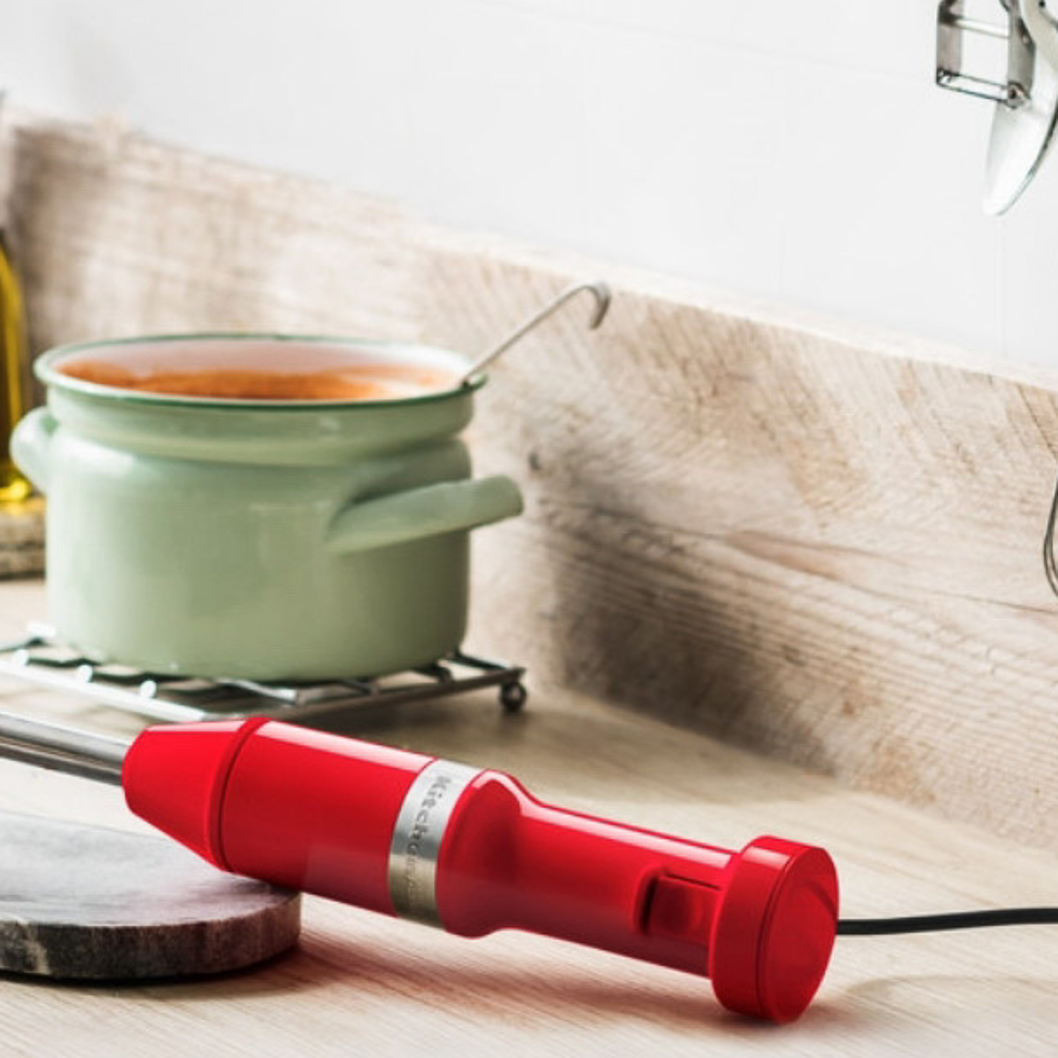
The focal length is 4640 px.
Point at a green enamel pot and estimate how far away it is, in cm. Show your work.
Pixel: (257, 502)
Endpoints: (28, 476), (515, 515)
Span in the image = √((515 − 28)² + (515 − 476)²) = 489 px
True span ≈ 20.8 cm
Depth = focal length × true span / span in the image = 4640 × 20.8 / 489 = 197.4 cm
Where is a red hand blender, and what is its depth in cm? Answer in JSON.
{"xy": [374, 826], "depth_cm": 171.5}
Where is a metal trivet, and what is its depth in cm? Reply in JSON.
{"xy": [226, 694], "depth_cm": 201.6}
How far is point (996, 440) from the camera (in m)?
1.868
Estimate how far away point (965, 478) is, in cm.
188.7
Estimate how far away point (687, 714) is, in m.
2.037
